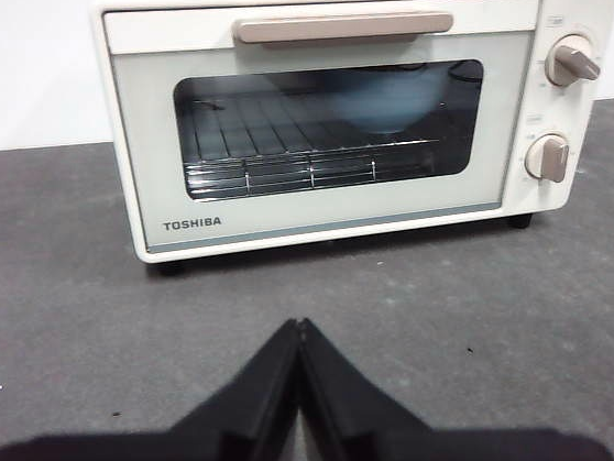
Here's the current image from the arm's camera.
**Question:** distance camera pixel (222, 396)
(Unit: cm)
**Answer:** 9.0 centimetres

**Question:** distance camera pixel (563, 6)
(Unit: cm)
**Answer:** 34.7 centimetres

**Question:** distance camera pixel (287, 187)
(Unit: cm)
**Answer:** 37.3 centimetres

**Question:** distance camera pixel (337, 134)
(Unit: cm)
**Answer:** 36.6 centimetres

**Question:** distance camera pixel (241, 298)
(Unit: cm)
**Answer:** 36.9 centimetres

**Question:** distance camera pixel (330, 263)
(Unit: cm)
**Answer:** 41.0 centimetres

